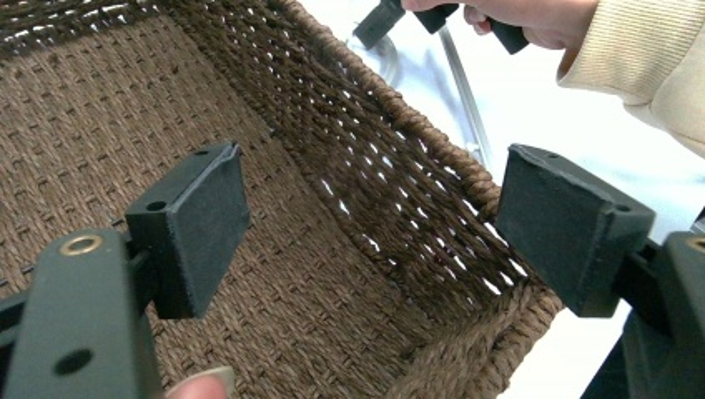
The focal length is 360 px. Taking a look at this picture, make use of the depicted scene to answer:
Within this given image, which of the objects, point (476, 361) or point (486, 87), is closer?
point (476, 361)

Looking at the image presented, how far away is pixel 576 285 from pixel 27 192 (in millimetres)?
293

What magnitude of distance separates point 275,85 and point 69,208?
0.15 m

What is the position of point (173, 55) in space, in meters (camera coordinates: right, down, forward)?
(-0.151, -0.122, 0.303)

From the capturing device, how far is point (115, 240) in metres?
0.07

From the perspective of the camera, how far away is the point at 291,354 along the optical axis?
0.20 meters

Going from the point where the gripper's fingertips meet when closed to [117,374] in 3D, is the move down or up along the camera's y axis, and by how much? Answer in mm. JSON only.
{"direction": "down", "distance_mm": 27}

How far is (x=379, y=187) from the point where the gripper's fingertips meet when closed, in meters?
0.09

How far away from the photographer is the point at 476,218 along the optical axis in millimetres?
148

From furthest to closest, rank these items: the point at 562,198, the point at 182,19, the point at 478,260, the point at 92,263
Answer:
1. the point at 182,19
2. the point at 478,260
3. the point at 562,198
4. the point at 92,263

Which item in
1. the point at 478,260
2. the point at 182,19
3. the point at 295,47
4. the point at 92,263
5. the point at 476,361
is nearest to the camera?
the point at 92,263

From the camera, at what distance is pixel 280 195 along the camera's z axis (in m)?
0.25

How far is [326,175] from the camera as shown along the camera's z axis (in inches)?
9.64

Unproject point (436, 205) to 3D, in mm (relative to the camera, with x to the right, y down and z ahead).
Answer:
(38, 3, 166)

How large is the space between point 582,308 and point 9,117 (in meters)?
0.34

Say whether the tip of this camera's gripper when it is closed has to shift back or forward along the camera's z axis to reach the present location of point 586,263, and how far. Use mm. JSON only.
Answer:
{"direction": "back", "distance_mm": 29}

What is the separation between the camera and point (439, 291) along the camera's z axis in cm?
20.1

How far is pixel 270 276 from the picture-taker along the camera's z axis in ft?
0.73

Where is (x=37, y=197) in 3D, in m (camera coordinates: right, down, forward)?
(-0.197, -0.002, 0.224)

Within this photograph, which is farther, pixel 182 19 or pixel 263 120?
pixel 182 19

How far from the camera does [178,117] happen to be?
0.27 m

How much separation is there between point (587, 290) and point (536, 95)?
342 millimetres

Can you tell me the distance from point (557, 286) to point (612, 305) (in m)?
0.01

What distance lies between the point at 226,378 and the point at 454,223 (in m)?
0.14

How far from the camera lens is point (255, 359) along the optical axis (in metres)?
0.20

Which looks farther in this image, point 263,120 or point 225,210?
point 263,120

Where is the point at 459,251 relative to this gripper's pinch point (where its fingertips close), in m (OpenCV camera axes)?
(0.045, 0.029, 0.060)
